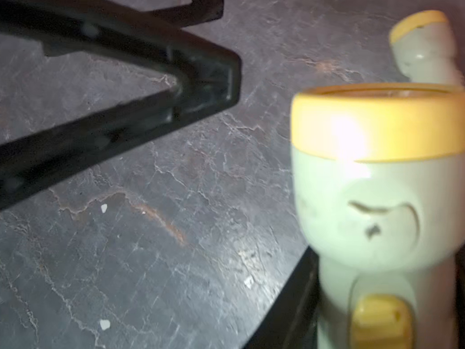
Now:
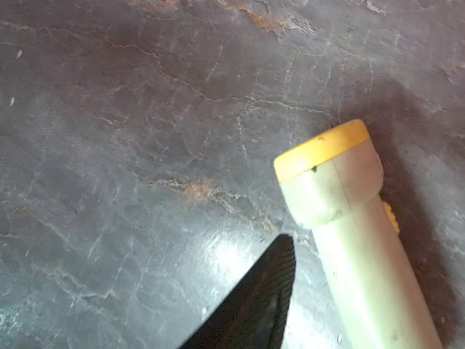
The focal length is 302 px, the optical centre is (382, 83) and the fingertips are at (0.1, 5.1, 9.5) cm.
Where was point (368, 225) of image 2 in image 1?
[448, 68]
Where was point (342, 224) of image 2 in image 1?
[433, 64]
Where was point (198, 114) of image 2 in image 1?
[328, 20]
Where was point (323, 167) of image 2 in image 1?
[425, 27]
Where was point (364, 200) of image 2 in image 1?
[447, 54]
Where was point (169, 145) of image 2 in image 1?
[307, 38]
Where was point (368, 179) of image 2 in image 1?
[449, 41]
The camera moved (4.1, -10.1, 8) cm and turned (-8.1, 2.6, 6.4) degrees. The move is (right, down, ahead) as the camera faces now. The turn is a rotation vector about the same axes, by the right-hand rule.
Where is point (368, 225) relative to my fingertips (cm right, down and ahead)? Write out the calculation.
In image 1: (448, 68)
Lens distortion: small
With the camera's turn undone = (448, 68) rotated by (8.1, -2.6, -6.4) degrees = (430, 18)
Disparity in y = 18 - 225 = -207 px
Pixels from centre = 18 - 83 = -65 px
Depth = (focal length · move down - pixels from centre · move ahead) / disparity = (302 · (-10.1) - (-65) · 8) / (-207) = (-3050.2 - (-520)) / (-207) = -2530.2 / (-207) = 12.2 cm
Right of the camera ≈ -0.6 cm
Down from the camera ≈ 5.3 cm
Offset = (right, down, depth) - fingertips = (-0.6, 5.3, 12.2) - (0.1, 5.1, 9.5) = (-0.7, 0.2, 2.7) cm
If I closed now, would that point be between the fingertips? no
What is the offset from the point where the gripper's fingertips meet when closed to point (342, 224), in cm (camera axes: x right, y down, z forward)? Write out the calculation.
In image 1: (433, 64)
Lens distortion: small
With the camera's turn undone = (433, 64) rotated by (8.1, -2.6, -6.4) degrees = (415, 16)
Disparity in y = 16 - 224 = -208 px
Pixels from centre = 16 - 83 = -67 px
Depth = (focal length · move down - pixels from centre · move ahead) / disparity = (302 · (-10.1) - (-67) · 8) / (-208) = (-3050.2 - (-536)) / (-208) = -2514.2 / (-208) = 12.1 cm
Right of the camera ≈ -1.6 cm
Down from the camera ≈ 5.2 cm
Offset = (right, down, depth) - fingertips = (-1.6, 5.2, 12.1) - (0.1, 5.1, 9.5) = (-1.7, 0.1, 2.6) cm
If I closed now, would that point be between the fingertips? no
